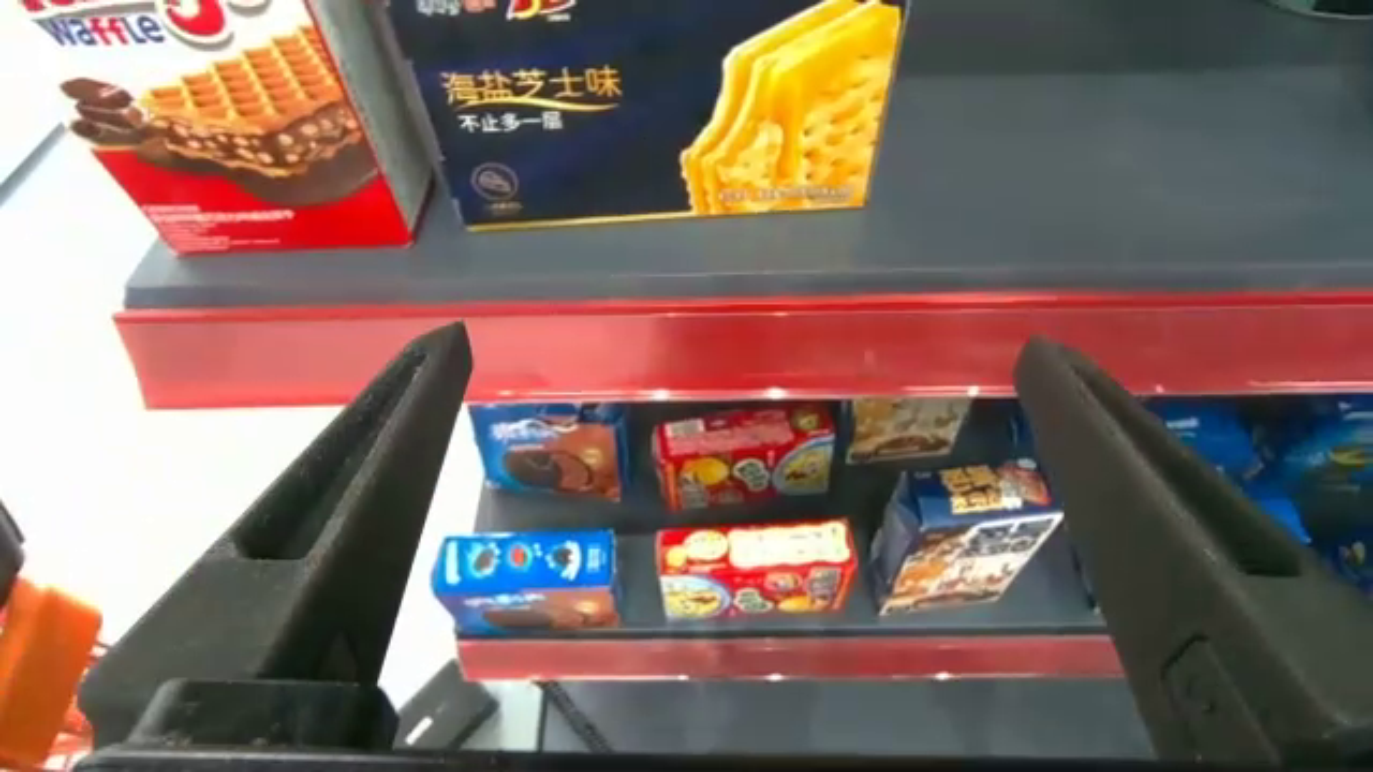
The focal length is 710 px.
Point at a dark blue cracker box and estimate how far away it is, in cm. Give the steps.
Position in the image: (522, 582)
Opposite edges: (434, 586), (614, 579)
Size in the image = √((614 − 434)² + (586 − 579)²) = 180 px
True size ≈ 13.0 cm
Distance = focal length × true size ÷ size in the image = 710 × 13.0 ÷ 180 = 51.3 cm
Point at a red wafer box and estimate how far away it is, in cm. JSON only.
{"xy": [237, 95], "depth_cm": 20.5}
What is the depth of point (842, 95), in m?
0.231
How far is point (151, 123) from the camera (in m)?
0.210
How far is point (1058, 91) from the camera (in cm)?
31.8
